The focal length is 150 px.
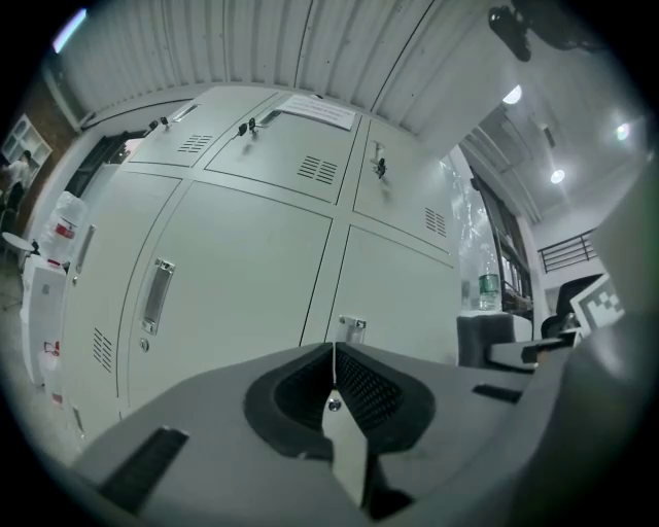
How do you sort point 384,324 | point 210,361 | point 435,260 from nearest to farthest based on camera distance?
point 210,361
point 384,324
point 435,260

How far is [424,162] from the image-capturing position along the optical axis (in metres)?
0.397

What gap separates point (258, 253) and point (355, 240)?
15.1 centimetres

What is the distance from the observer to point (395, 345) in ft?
0.728

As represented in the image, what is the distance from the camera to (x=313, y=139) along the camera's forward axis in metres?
0.298

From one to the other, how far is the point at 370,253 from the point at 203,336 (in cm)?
27.4

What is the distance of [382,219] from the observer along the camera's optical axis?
0.279 meters

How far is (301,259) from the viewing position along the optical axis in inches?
8.66

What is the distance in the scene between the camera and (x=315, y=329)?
0.656 feet

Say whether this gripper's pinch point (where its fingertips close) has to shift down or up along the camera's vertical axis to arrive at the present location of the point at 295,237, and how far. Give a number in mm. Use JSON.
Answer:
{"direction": "up", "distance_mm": 94}

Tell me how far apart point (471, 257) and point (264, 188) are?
0.642 metres

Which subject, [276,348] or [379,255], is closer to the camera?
[276,348]

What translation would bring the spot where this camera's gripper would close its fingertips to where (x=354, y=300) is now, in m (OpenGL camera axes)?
(0.028, 0.001, -0.115)

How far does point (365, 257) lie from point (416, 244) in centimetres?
12.6

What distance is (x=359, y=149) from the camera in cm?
32.5

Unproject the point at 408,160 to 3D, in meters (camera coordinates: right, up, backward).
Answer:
(0.223, 0.302, -0.371)

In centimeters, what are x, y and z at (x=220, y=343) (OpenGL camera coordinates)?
(-14.2, -10.2, -16.4)

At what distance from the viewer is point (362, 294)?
230mm

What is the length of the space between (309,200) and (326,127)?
0.260 metres

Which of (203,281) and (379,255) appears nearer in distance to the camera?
(203,281)

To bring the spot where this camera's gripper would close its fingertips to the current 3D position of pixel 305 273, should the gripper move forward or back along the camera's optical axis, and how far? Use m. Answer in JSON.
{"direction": "forward", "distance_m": 0.107}

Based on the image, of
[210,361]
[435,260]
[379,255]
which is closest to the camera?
[210,361]

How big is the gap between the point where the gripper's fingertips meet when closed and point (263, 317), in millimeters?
124

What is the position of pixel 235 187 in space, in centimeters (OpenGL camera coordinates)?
(-16.0, 13.0, -22.2)

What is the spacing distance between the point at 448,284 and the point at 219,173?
0.501 metres

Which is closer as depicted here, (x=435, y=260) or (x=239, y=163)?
(x=239, y=163)

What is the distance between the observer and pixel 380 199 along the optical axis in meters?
0.293
